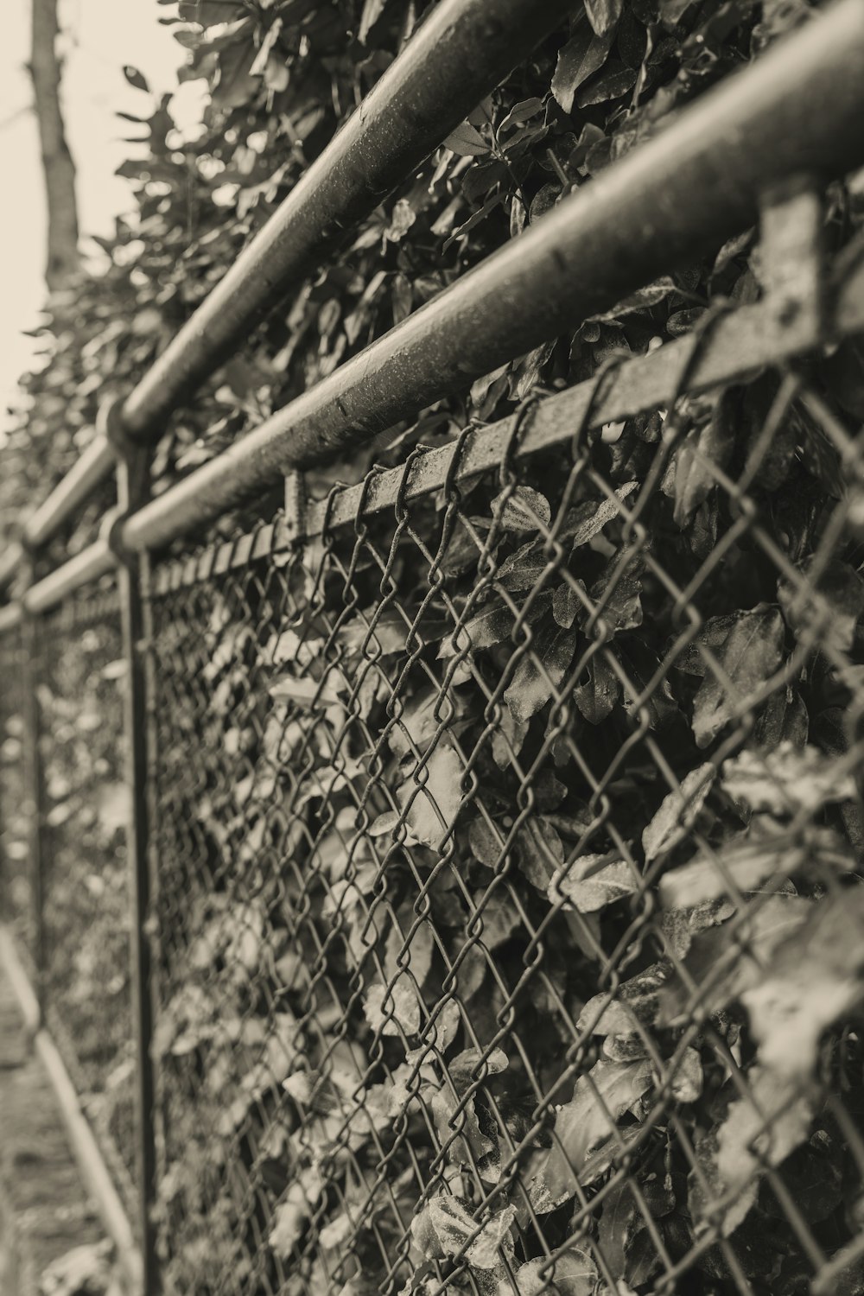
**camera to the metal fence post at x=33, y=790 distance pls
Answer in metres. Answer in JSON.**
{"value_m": 3.1}

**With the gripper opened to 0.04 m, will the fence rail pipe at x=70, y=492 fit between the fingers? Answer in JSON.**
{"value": false}

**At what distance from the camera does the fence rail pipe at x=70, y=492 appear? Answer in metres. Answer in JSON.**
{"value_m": 2.4}

